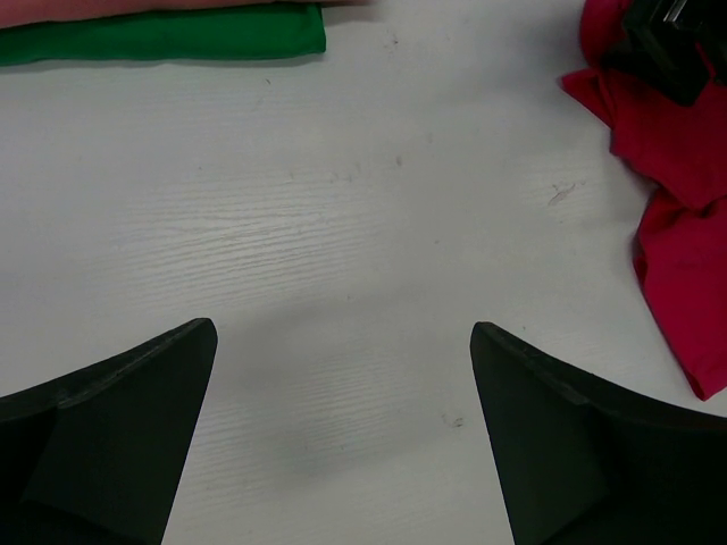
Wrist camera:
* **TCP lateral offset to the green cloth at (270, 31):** Left: 5.0cm.
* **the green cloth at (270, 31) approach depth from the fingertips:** 21.1cm.
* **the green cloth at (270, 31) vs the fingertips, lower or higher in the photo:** Higher.
